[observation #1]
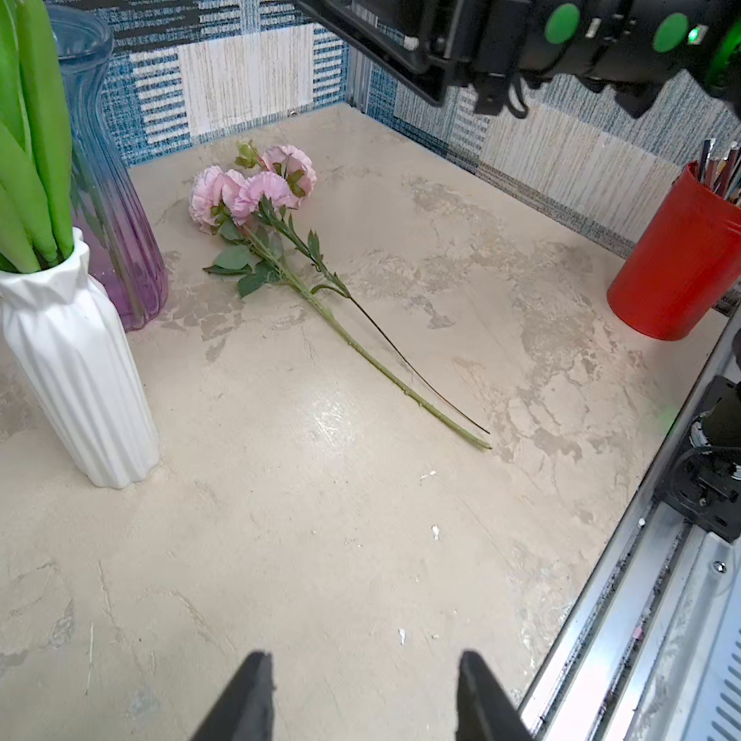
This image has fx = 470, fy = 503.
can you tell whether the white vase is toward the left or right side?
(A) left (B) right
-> A
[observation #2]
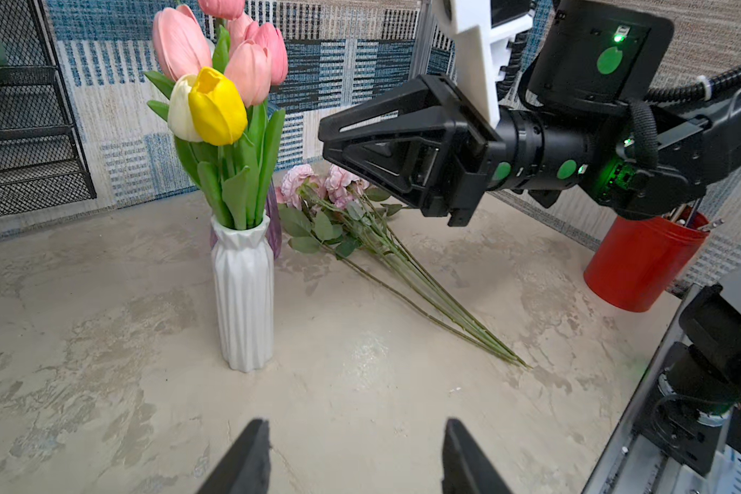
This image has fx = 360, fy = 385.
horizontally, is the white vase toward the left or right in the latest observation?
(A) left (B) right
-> A
